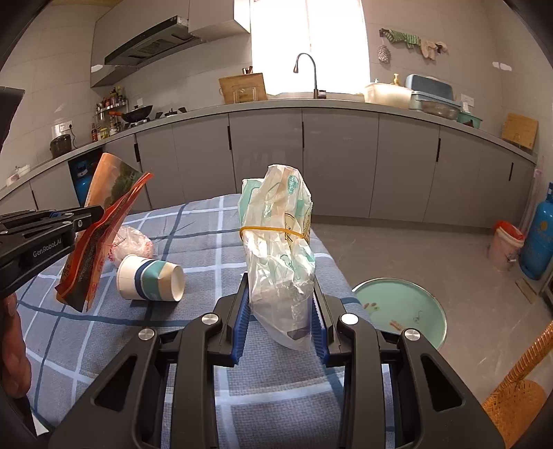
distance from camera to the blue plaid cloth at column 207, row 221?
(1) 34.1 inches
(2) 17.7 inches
2
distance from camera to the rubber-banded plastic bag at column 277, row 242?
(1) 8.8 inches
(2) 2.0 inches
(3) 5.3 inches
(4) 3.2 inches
3
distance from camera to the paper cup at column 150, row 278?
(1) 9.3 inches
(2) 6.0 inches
1
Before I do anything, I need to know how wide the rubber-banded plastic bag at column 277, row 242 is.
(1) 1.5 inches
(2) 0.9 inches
1
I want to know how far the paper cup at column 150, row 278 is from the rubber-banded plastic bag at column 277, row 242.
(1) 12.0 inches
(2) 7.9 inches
2
